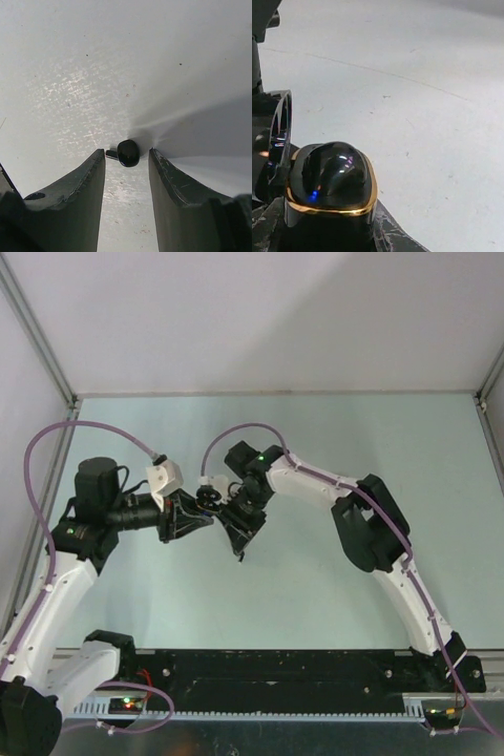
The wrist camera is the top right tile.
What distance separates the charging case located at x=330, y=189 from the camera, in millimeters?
97 mm
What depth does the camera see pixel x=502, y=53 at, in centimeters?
51.1 cm
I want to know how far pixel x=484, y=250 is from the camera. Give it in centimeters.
38.6 cm
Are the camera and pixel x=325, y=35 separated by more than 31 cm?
yep
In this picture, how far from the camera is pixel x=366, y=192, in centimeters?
10.2 cm
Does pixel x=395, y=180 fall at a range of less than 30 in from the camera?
yep
